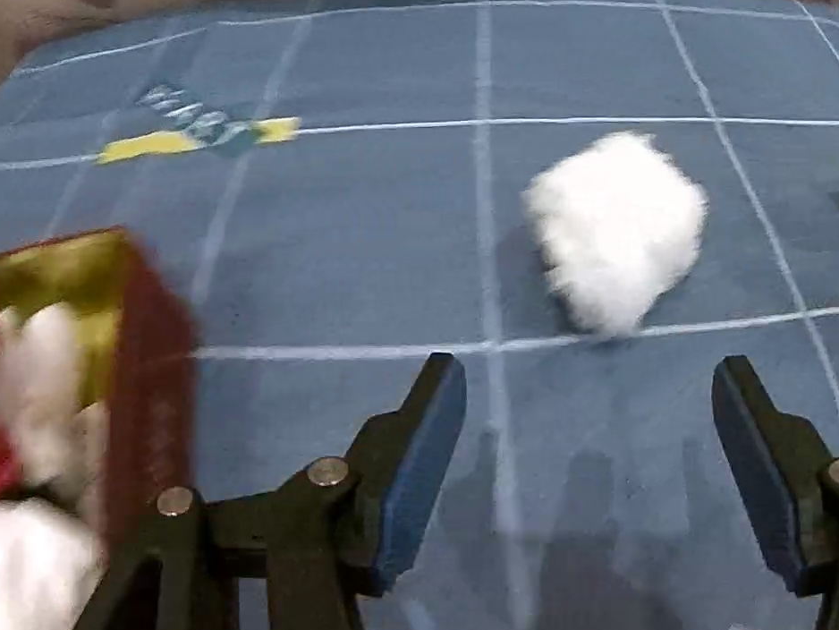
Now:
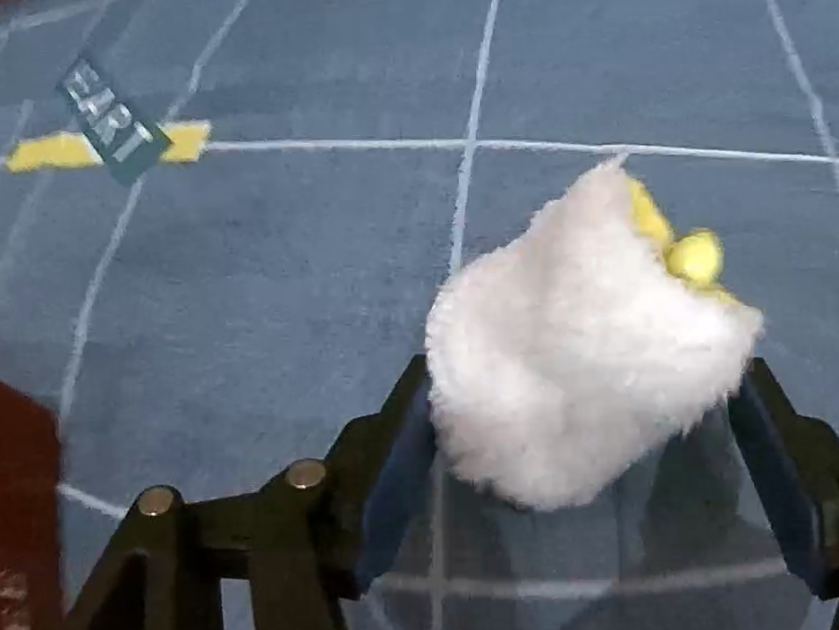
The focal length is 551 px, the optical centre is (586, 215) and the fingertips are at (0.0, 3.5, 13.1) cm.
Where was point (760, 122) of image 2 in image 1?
[669, 101]
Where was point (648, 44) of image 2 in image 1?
[591, 60]
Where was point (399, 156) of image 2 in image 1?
[439, 131]
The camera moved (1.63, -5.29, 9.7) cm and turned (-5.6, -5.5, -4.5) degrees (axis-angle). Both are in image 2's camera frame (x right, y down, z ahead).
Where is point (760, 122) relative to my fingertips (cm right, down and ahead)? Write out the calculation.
In image 1: (669, 101)
Lens distortion: small
Without the rotation = (669, 101) rotated by (5.6, 5.5, 4.5) degrees = (738, 50)
Disparity in y = 50 − 122 = -72 px
Pixels from centre = 50 − 215 = -165 px
Depth = (focal length × move down − pixels from centre × move ahead) / disparity = (551 × (-5.29) − (-165) × 9.7) / (-72) = (-2914.79 − (-1600.5)) / (-72) = -1314.29 / (-72) = 18.3 cm
Right of the camera ≈ 6.0 cm
Down from the camera ≈ -3.2 cm
From the fingertips = (right, down, depth) − fingertips = (6.0, -3.2, 18.3) − (0.0, 3.5, 13.1) = (6.0, -6.7, 5.2) cm
Between the fingers? no
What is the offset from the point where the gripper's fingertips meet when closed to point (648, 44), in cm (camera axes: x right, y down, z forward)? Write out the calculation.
In image 1: (591, 60)
Lens distortion: small
Without the rotation = (591, 60) rotated by (5.6, 5.5, 4.5) degrees = (660, 2)
Disparity in y = 2 − 44 = -42 px
Pixels from centre = 2 − 215 = -213 px
Depth = (focal length × move down − pixels from centre × move ahead) / disparity = (551 × (-5.29) − (-213) × 9.7) / (-42) = (-2914.79 − (-2066.1)) / (-42) = -848.69 / (-42) = 20.2 cm
Right of the camera ≈ 2.3 cm
Down from the camera ≈ -6.6 cm
From the fingertips = (right, down, depth) − fingertips = (2.3, -6.6, 20.2) − (0.0, 3.5, 13.1) = (2.3, -10.1, 7.1) cm
Between the fingers? no
